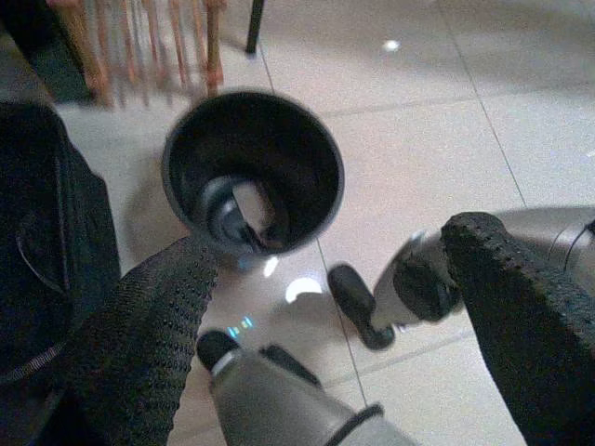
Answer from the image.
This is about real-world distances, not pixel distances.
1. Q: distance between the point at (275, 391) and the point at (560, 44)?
1.191 meters
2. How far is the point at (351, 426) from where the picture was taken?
0.204 meters
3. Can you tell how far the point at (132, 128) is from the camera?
0.701 meters
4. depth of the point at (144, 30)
0.724 meters
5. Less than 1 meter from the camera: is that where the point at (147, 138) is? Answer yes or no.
yes
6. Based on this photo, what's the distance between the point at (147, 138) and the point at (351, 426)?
0.652 meters
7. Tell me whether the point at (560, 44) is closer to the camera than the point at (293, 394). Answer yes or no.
no
